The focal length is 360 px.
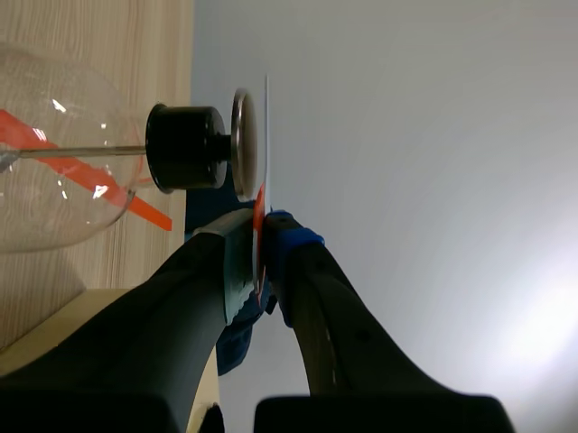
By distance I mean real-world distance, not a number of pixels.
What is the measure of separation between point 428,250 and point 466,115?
19.03 inches

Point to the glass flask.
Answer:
[54,162]

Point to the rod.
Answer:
(81, 152)

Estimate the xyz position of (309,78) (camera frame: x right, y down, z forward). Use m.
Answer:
(0.040, -0.368, 0.959)

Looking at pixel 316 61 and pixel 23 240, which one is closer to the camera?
pixel 23 240

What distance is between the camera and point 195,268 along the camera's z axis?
86 millimetres

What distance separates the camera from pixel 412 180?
1123 millimetres

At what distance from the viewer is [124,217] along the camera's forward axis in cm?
37.1

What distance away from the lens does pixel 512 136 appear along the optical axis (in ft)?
3.466

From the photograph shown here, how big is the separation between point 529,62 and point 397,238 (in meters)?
0.643

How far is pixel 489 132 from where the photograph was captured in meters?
1.049

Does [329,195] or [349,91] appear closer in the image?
[349,91]

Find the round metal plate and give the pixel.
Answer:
(242, 144)

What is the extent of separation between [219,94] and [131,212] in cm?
66.7

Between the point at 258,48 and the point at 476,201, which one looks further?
the point at 476,201

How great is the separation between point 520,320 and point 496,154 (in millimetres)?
802

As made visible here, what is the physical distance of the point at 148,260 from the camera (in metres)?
0.427

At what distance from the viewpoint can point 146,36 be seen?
0.443m

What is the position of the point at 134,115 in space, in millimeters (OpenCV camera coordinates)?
(-184, -114, 402)

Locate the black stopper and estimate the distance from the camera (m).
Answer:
[185,149], 0.141 m

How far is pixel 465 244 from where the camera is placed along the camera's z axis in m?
1.253
